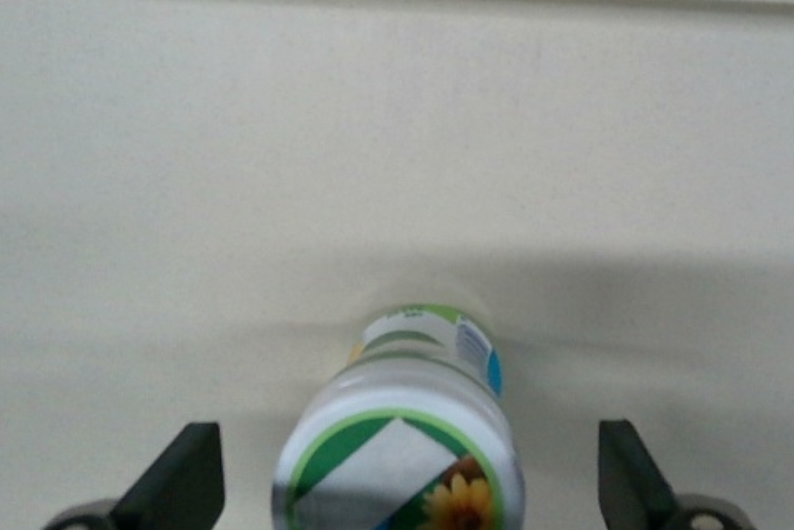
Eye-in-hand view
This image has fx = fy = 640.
### From the jaws, how far left or right is the cream tray at pixel 663,139? Use a full sentence.
With respect to the gripper tips, the lateral displacement of the cream tray at pixel 663,139 is 78 millimetres to the right.

### The cream tray at pixel 663,139 — how far ahead of the fingertips along the approach axis? Use a full sentence.
The approach-axis offset between the TCP and the cream tray at pixel 663,139 is 65 millimetres.

### Fingertips: closer than 10 millimetres to the green gum at pixel 401,489? True or false?
False

### How far should the fingers shift up or down, in the wrist frame, to be in line with the cream tray at pixel 663,139? Use a full sentence.
The up/down offset of the cream tray at pixel 663,139 from the tool axis, in the gripper's own frame, is 68 millimetres up.

